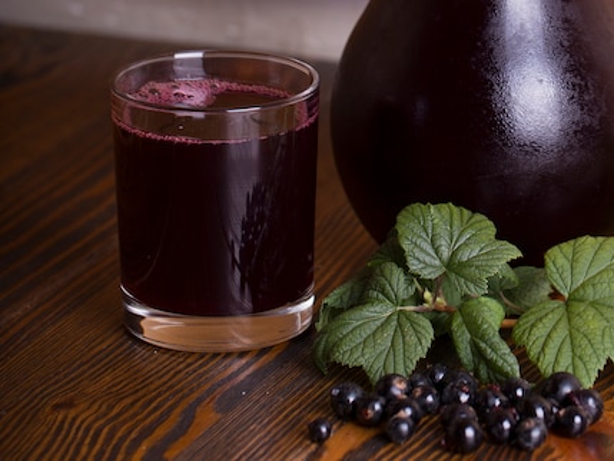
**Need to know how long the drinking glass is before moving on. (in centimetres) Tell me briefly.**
It measures roughly 11.0 cm.

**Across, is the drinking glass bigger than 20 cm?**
No.

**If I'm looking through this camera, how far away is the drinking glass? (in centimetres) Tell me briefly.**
The depth is 78.8 cm.

